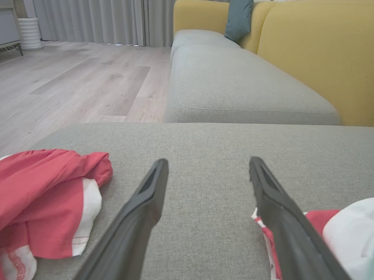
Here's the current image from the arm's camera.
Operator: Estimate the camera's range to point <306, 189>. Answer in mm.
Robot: 257 millimetres
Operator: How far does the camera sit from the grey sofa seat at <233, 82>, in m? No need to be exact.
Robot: 0.70 metres
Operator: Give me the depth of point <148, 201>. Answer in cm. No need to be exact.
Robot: 8 centimetres
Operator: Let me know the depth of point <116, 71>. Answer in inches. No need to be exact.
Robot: 83 inches
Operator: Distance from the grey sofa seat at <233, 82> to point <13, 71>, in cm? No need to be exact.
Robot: 216 centimetres
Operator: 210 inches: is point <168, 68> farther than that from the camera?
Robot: no
